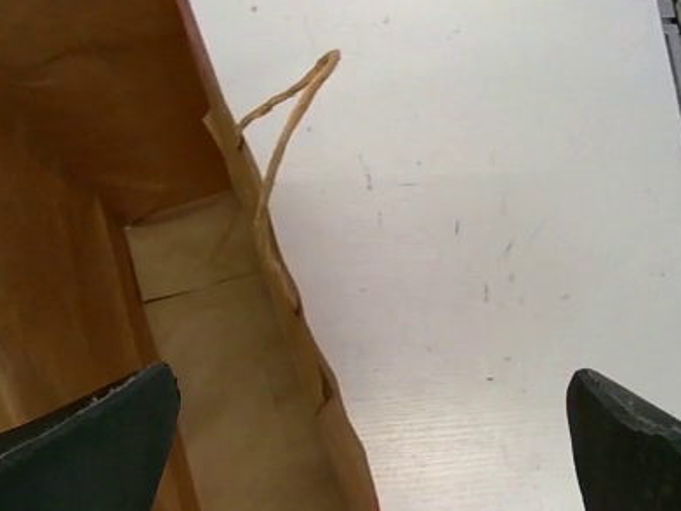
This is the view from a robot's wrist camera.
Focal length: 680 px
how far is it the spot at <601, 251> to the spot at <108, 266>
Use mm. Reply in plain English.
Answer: Going straight from the spot at <601, 251> to the spot at <108, 266> covers 378 mm.
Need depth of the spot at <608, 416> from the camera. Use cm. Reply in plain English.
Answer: Along the camera's viewing axis, the spot at <608, 416> is 11.7 cm out.
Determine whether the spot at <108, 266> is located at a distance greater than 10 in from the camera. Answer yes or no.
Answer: yes
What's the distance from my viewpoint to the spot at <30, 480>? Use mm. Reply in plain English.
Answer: The spot at <30, 480> lies at roughly 94 mm from the camera.
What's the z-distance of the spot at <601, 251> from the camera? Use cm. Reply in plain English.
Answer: From the viewpoint of this photo, the spot at <601, 251> is 54.2 cm away.
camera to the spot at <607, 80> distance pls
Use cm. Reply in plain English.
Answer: The camera is separated from the spot at <607, 80> by 60.2 cm.
